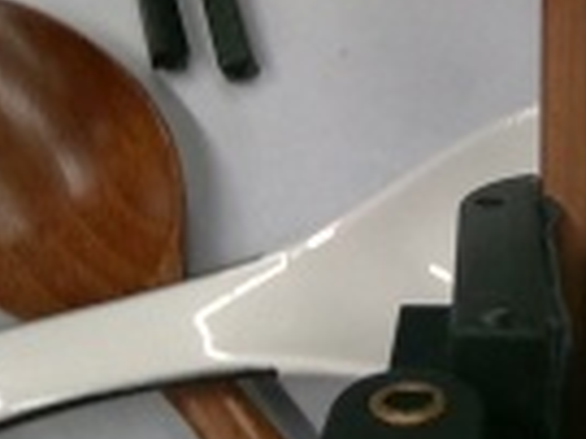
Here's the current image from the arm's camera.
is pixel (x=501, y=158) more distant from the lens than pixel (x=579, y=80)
Yes.

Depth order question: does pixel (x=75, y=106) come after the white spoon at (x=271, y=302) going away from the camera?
Yes.

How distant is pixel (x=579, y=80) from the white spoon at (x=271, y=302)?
About 6.1cm.

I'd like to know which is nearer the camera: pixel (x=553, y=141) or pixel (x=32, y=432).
Pixel (x=553, y=141).

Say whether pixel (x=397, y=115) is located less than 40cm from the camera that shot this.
Yes.

